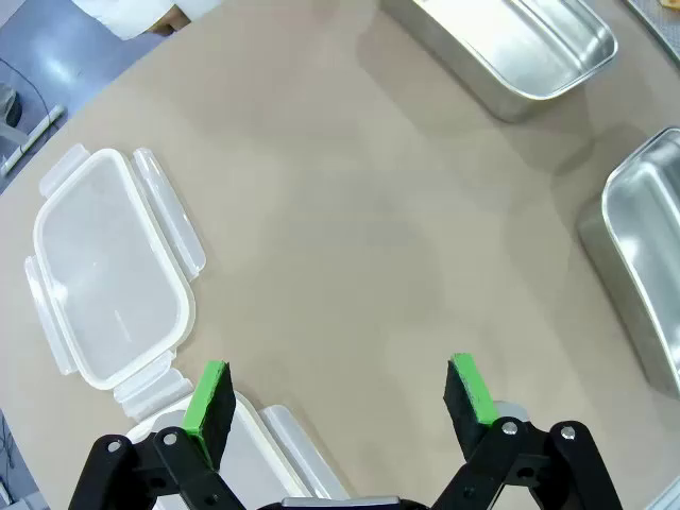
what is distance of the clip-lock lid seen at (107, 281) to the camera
0.270m
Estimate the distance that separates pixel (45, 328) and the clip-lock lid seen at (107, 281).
0.096m
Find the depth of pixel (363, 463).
0.237m
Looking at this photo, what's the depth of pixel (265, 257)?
0.260m
